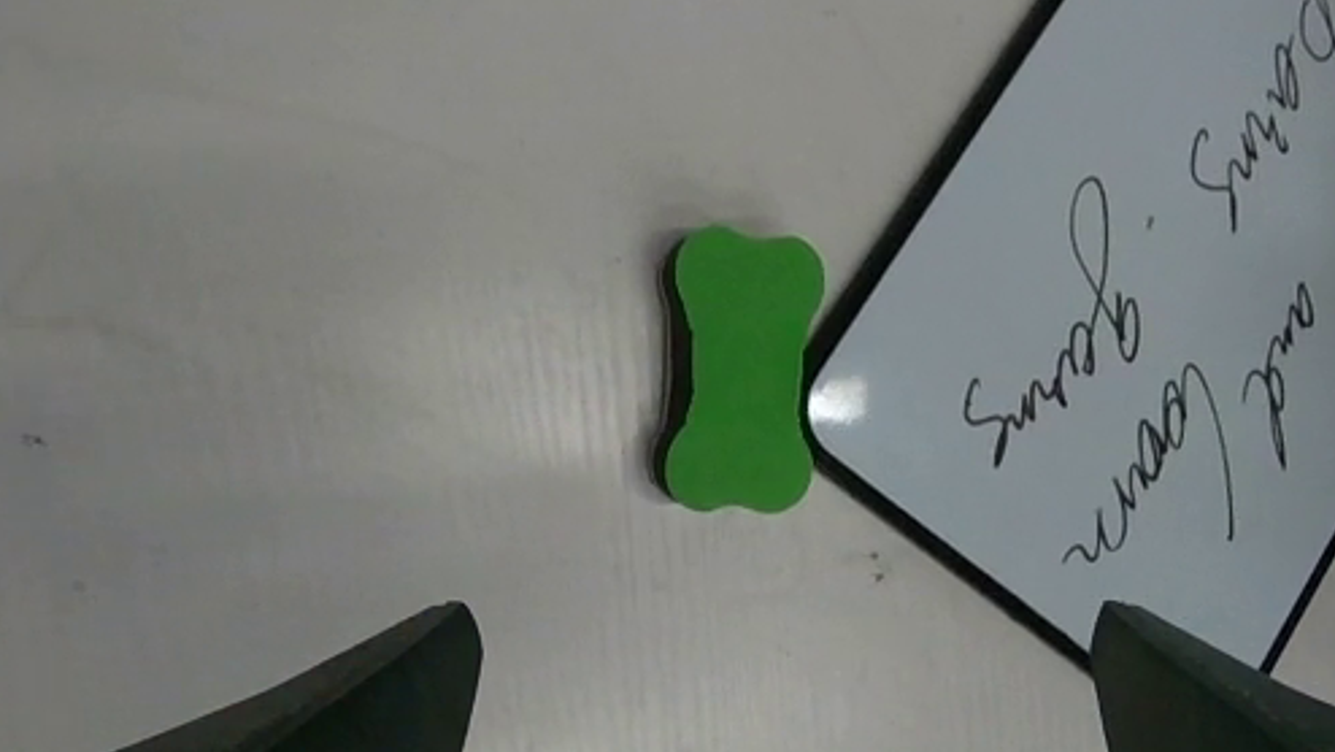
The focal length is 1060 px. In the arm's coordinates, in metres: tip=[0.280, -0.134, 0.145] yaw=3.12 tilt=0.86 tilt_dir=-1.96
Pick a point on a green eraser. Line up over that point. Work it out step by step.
Green eraser: at (747, 296)
Going straight down, the gripper lands at: (589, 522)
Offset right in the image ~ 0.039 m
Offset up in the image ~ 0.058 m
Image right, in the arm's axes = (cos(yaw), sin(yaw)) = (cos(3.12), sin(3.12)) = (-1.000, 0.022)
Image up, in the arm's axes = (-sin(yaw), cos(yaw)) = (-0.022, -1.000)
Move = offset right * image right + offset up * image up = 0.039 * (-1.000, 0.022) + 0.058 * (-0.022, -1.000) = (-0.040, -0.057) m
Goal = tip + move = (0.280, -0.134) + (-0.040, -0.057) = (0.240, -0.191) m
Length of the move = sqrt((-0.040)**2 + (-0.057)**2) = 0.070 m
Lined up to begin with (within 0.02 m)? 0.070 >= 0.02, so no
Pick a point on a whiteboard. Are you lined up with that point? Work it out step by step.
Whiteboard: at (1125, 366)
Going straight down, the gripper lands at: (589, 522)
Offset right in the image ~ 0.169 m
Offset up in the image ~ 0.041 m
Image right, in the arm's axes = (cos(yaw), sin(yaw)) = (cos(3.12), sin(3.12)) = (-1.000, 0.022)
Image up, in the arm's axes = (-sin(yaw), cos(yaw)) = (-0.022, -1.000)
Move = offset right * image right + offset up * image up = 0.169 * (-1.000, 0.022) + 0.041 * (-0.022, -1.000) = (-0.170, -0.037) m
Goal = tip + move = (0.280, -0.134) + (-0.170, -0.037) = (0.110, -0.171) m
Length of the move = sqrt((-0.170)**2 + (-0.037)**2) = 0.174 m
Lined up (within 0.02 m)? 0.174 >= 0.02, so no
